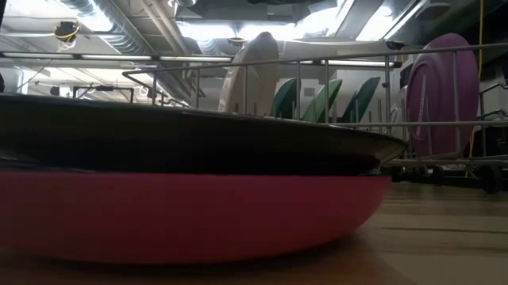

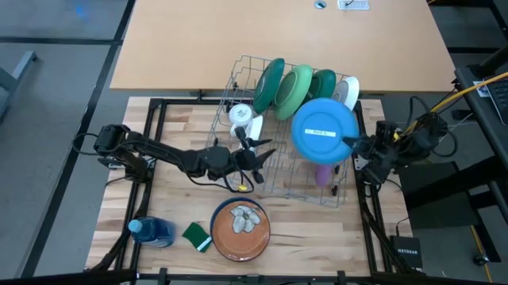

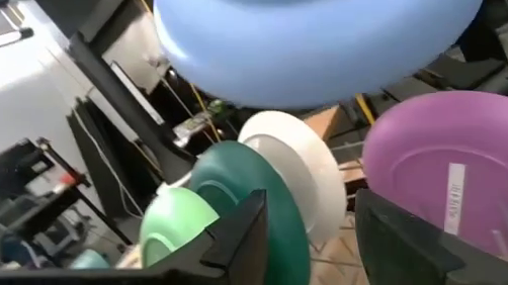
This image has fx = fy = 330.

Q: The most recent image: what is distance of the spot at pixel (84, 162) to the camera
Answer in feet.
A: approx. 12.2 ft
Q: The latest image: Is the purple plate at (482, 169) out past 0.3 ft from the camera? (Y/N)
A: Y
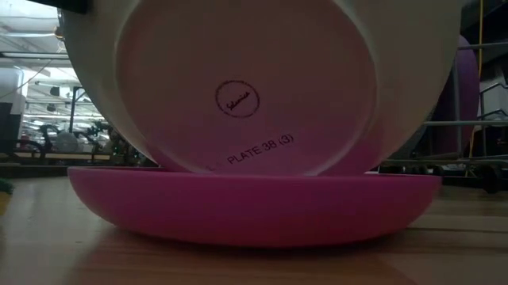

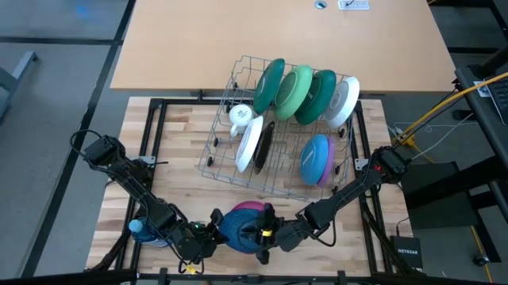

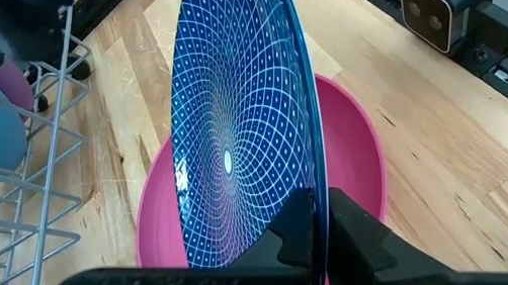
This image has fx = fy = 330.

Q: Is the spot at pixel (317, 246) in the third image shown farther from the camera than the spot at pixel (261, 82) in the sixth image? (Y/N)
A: Y
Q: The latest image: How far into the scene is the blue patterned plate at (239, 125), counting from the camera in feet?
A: approx. 0.6 ft
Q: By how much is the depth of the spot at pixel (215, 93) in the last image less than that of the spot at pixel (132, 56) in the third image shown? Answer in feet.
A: 11.5 ft
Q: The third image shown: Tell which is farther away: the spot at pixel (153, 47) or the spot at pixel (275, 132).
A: the spot at pixel (153, 47)
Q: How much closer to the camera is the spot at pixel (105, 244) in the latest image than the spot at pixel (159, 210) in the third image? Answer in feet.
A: 0.2 ft
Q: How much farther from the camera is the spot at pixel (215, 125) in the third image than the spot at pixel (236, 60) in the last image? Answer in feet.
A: 7.1 ft
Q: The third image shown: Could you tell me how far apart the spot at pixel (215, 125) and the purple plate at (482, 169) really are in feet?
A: approx. 7.1 ft
